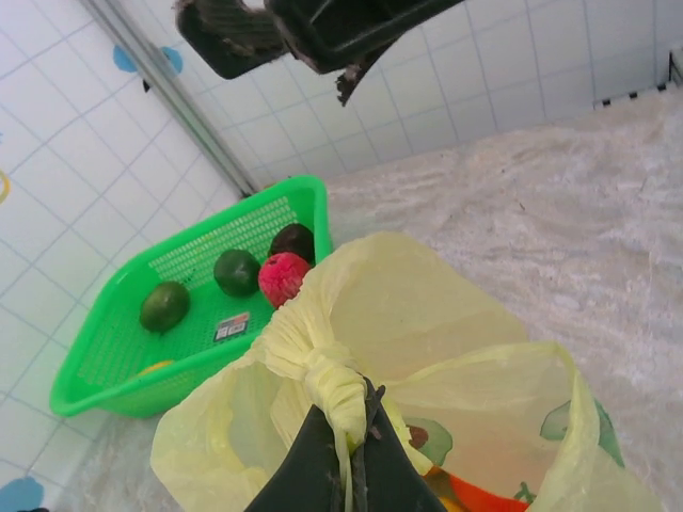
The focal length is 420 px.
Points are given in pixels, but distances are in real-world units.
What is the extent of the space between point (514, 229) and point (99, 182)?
1.947 ft

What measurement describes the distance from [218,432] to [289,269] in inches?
13.48

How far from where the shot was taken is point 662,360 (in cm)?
30.5

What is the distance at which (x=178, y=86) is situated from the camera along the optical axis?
74.7 cm

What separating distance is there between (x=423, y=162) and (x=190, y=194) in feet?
1.423

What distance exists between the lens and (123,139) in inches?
26.67

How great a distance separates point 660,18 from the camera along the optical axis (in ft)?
1.674

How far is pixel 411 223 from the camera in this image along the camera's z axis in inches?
21.35

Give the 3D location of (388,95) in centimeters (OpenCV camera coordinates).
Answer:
(7.8, -26.2, 67.1)

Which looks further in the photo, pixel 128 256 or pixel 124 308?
pixel 128 256

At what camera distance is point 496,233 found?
1.522 feet

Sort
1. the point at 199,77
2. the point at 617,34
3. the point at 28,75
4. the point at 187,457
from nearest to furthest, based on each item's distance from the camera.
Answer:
the point at 187,457, the point at 617,34, the point at 28,75, the point at 199,77

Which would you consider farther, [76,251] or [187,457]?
[76,251]

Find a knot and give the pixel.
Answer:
[327, 368]

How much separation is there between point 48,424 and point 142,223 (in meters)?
0.317

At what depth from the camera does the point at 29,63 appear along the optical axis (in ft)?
1.870

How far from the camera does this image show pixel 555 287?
1.265 ft

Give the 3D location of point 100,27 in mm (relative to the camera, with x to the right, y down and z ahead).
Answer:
(-386, -372, 667)
